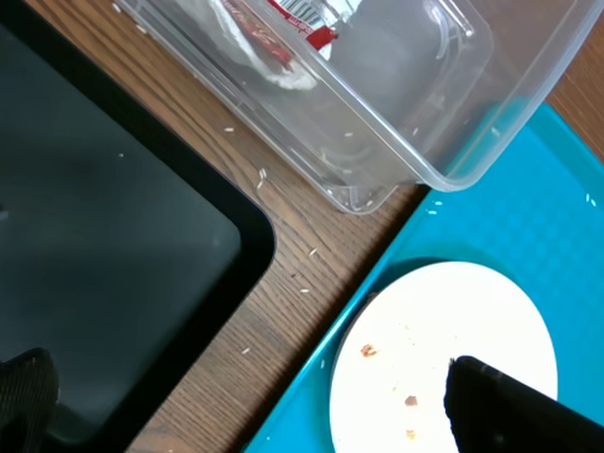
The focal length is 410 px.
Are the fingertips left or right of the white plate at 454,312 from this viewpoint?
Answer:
Left
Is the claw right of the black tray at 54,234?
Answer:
Yes
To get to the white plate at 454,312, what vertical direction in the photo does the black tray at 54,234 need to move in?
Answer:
Down
